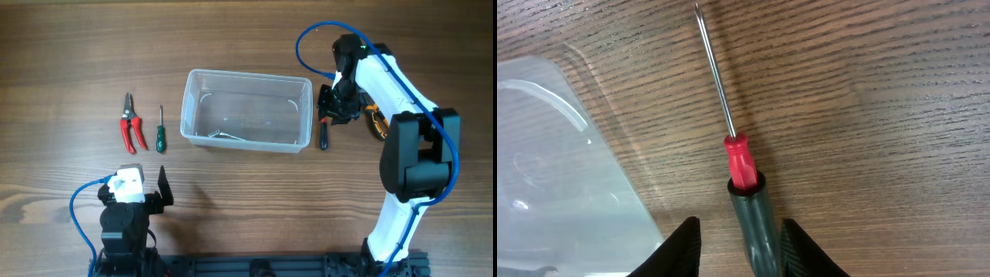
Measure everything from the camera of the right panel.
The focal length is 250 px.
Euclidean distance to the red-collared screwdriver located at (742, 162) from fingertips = 2.6 cm
